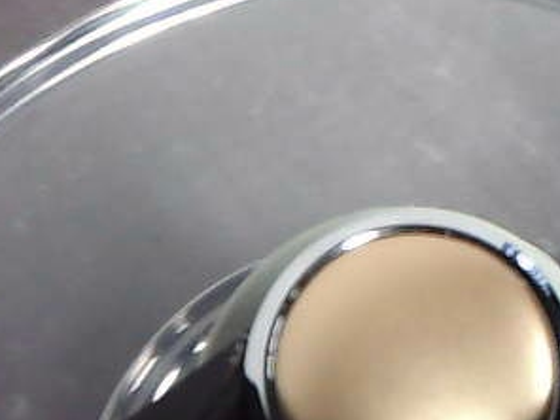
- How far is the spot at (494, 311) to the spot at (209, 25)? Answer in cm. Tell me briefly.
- About 13.3 centimeters, straight-line.
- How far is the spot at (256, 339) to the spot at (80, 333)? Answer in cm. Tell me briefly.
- About 44.4 centimeters, straight-line.
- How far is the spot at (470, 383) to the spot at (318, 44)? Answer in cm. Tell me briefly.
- About 60.4 centimeters, straight-line.
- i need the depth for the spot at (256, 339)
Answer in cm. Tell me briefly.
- Looks like 11.1 centimeters.
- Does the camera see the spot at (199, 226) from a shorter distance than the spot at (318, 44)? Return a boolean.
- True
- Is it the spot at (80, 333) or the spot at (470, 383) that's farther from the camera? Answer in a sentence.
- It would be the spot at (80, 333).
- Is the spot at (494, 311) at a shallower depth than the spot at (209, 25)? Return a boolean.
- True
